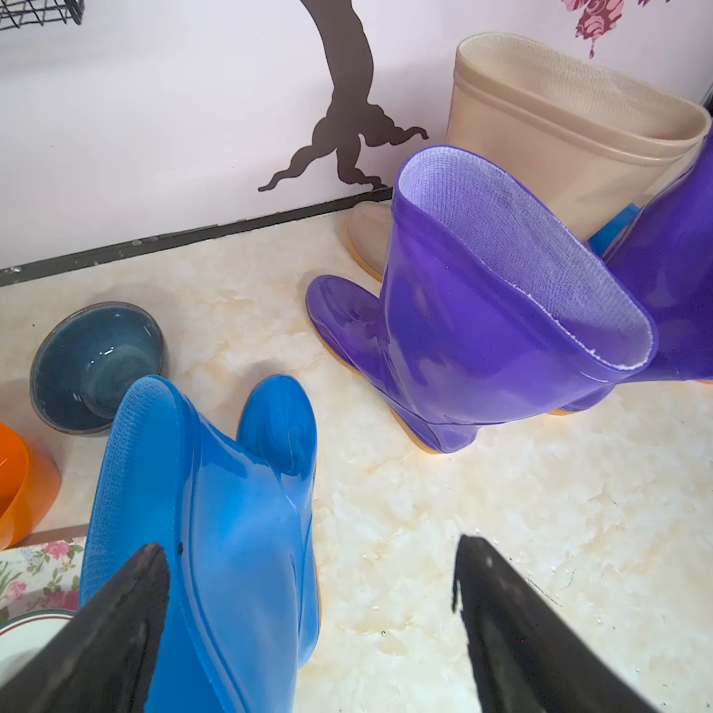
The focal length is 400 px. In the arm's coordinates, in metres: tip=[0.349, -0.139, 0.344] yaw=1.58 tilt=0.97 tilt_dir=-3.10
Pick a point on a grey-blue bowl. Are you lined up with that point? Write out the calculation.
Grey-blue bowl: pixel (105, 347)
Going straight down, the gripper lands at: (321, 574)
Gap right in the picture ≈ -0.249 m
Gap up in the picture ≈ 0.220 m
Picture right, in the arm's axes = (cos(yaw), sin(yaw)) = (cos(1.58), sin(1.58)) = (-0.009, 1.000)
Picture up, in the arm's axes = (-sin(yaw), cos(yaw)) = (-1.000, -0.009)
Move = gap right × picture right + gap up × picture up = -0.249 × (-0.009, 1.000) + 0.220 × (-1.000, -0.009) = (-0.218, -0.251) m
Target = tip + move = (0.349, -0.139) + (-0.218, -0.251) = (0.131, -0.390) m
Distance to move = √((-0.218)² + (-0.251)²) = 0.332 m
Lined up (within 0.02 m)? 0.332 ≥ 0.02, so no
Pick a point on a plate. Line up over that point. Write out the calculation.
Plate: pixel (6, 649)
Going straight down, the gripper lands at: (321, 574)
Gap right in the picture ≈ -0.283 m
Gap up in the picture ≈ -0.054 m
Picture right, in the arm's axes = (cos(yaw), sin(yaw)) = (cos(1.58), sin(1.58)) = (-0.009, 1.000)
Picture up, in the arm's axes = (-sin(yaw), cos(yaw)) = (-1.000, -0.009)
Move = gap right × picture right + gap up × picture up = -0.283 × (-0.009, 1.000) + (-0.054) × (-1.000, -0.009) = (0.057, -0.283) m
Target = tip + move = (0.349, -0.139) + (0.057, -0.283) = (0.406, -0.422) m
Distance to move = √(0.057² + (-0.283)²) = 0.289 m
Lined up before moving (within 0.02 m)? 0.289 ≥ 0.02, so no
